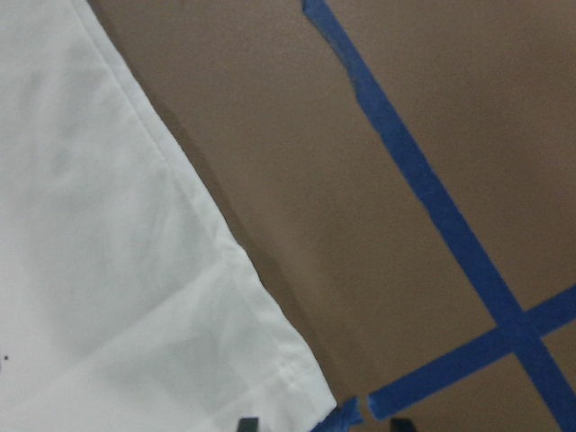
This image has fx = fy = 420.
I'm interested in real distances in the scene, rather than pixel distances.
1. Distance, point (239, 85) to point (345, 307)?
roughly 96 millimetres
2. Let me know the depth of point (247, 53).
Depth: 166 millimetres.
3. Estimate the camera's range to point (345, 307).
The camera is 156 millimetres from point (345, 307).
